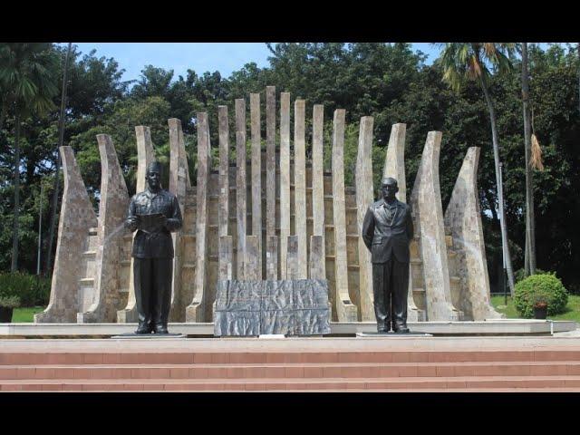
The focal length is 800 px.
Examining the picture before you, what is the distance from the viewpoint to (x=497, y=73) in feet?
94.7

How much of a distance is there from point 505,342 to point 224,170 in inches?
435

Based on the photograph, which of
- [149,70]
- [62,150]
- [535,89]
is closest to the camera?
[62,150]

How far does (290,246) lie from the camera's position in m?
18.3

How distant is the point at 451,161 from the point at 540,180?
4.13 m

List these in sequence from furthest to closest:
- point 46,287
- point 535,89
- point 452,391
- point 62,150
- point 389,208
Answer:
point 535,89
point 46,287
point 62,150
point 389,208
point 452,391

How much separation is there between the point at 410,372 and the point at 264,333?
5.43 m

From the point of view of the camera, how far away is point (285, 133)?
2062 centimetres

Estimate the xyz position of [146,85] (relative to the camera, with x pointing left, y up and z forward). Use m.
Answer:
(8.24, 7.57, 45.75)

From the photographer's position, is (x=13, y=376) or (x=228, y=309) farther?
(x=228, y=309)

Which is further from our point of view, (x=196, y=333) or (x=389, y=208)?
(x=196, y=333)

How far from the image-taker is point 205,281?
1928 centimetres

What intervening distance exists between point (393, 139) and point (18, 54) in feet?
62.2

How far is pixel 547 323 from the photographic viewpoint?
50.8 ft

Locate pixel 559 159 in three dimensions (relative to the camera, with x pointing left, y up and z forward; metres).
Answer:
(-11.96, 2.55, 35.38)

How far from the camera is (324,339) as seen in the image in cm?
1093

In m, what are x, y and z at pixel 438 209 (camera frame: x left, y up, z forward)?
(-3.59, 0.19, 19.33)

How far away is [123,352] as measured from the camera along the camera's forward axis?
934cm

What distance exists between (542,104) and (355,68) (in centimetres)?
1049

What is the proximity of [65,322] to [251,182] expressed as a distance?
19.0 ft

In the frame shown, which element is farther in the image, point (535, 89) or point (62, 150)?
point (535, 89)

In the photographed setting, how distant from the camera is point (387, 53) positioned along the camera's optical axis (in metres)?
44.1

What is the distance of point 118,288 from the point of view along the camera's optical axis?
63.6 ft
